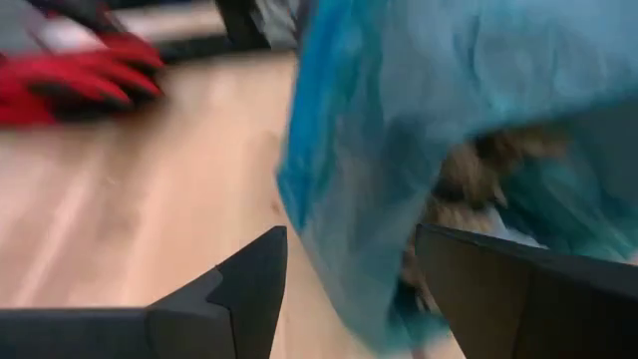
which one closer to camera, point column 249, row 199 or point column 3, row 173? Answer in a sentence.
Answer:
Of point column 249, row 199 and point column 3, row 173, the lower depth value goes to point column 249, row 199.
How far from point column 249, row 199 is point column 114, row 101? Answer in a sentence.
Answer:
Point column 249, row 199 lies at a distance from point column 114, row 101 of about 19.2 centimetres.
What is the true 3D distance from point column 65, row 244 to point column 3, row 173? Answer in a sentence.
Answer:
Point column 3, row 173 lies at a distance from point column 65, row 244 of about 15.7 centimetres.
